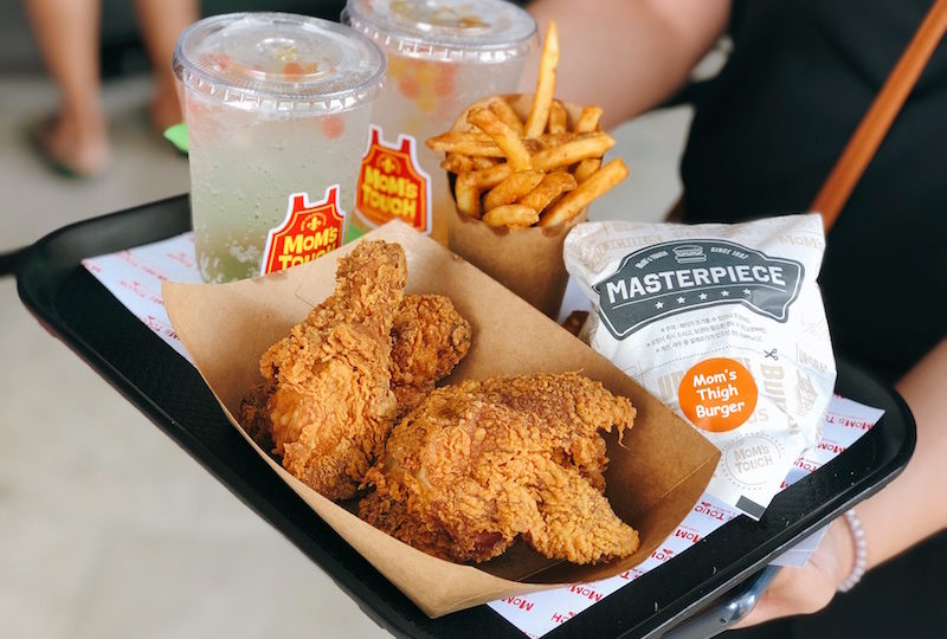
I'm about to grab the french fries @ (x=529, y=156). How wide is it (cm)? Reply in plain English. Probably around 9.4 centimetres.
Please work out how wide the white burger wrapper is. [cm] Reply in plain English. 12.9 centimetres or so.
The plastic drink cup @ (x=272, y=136): how wide (cm)? Reply in plain English. Looks like 8.4 centimetres.
In the actual world, the french fries @ (x=529, y=156) is how far from the plastic drink cup @ (x=272, y=136) (cm)? Reply in plain English. Just about 11.9 centimetres.
length the clear cup lid @ (x=279, y=63) please
[cm] Reply in plain English. About 9.8 centimetres.
